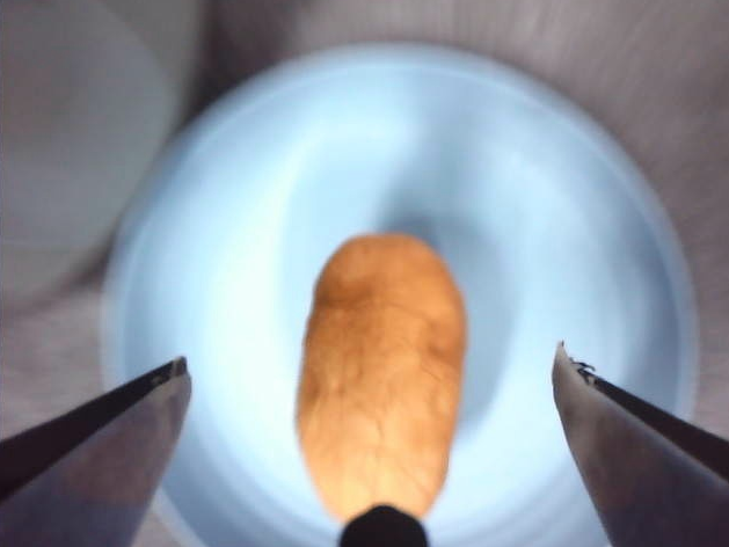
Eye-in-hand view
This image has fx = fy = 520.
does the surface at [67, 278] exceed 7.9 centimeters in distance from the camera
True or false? True
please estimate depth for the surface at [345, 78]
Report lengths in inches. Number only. 7.2
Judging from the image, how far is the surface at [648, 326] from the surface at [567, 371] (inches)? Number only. 3.0
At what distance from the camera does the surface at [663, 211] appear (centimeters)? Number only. 19.3
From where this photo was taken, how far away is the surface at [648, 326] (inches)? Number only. 7.1
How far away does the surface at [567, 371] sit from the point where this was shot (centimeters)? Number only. 12.4
